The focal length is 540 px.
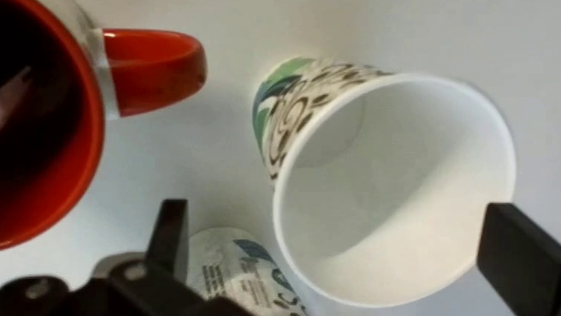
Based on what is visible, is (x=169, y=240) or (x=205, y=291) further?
(x=205, y=291)

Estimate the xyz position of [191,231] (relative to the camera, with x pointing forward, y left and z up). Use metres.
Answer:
(0.302, 0.050, -0.041)

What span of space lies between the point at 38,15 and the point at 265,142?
11.1 cm

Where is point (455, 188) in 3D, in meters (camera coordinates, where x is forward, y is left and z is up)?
(0.212, -0.065, -0.011)

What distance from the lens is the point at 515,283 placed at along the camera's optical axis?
14.8 centimetres

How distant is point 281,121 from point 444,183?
0.067m

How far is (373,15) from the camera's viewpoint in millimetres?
284

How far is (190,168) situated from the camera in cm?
28.8

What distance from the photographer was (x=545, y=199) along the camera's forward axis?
1.159 feet

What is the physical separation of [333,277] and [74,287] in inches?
6.47

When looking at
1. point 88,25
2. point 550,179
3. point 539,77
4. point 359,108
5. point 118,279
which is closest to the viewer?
point 118,279

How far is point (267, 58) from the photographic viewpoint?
10.94 inches

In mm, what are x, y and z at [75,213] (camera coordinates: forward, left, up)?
(281, 109, -29)

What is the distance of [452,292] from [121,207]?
220 mm

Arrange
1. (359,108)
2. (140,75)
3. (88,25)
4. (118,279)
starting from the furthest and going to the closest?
(359,108), (88,25), (140,75), (118,279)

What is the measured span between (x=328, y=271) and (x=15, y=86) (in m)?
0.132

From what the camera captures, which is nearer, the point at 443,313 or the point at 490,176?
the point at 490,176

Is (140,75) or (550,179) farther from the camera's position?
(550,179)

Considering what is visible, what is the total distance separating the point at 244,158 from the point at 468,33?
0.447 ft

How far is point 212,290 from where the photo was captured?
0.242 metres

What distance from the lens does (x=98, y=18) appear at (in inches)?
9.83

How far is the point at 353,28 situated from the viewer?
0.930 feet

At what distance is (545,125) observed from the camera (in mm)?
333
